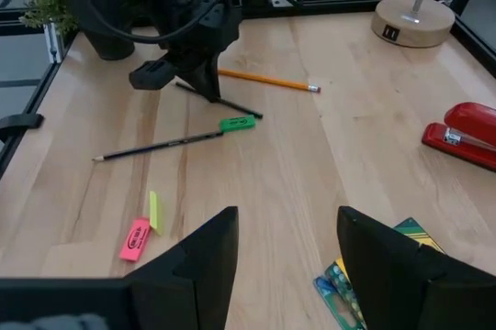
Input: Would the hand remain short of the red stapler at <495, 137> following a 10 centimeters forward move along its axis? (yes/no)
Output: Yes.
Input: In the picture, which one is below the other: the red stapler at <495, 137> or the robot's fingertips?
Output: The robot's fingertips.
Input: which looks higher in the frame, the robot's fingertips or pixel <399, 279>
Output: The robot's fingertips.
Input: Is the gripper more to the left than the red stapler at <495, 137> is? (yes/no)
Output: Yes.
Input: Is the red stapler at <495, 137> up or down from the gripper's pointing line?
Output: Down.
